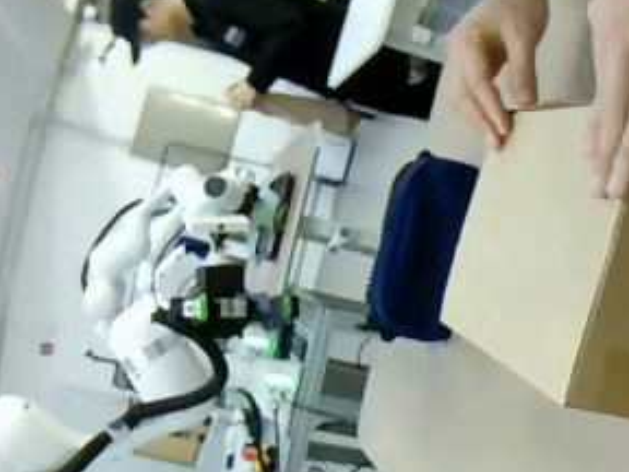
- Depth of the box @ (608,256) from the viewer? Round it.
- It's roughly 42 centimetres from the lens.
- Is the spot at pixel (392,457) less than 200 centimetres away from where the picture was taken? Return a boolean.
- true
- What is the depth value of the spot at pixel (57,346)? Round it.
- I'd estimate 584 centimetres.
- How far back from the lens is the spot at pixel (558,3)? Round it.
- Its depth is about 79 centimetres.
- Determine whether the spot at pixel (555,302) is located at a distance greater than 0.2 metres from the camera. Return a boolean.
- true
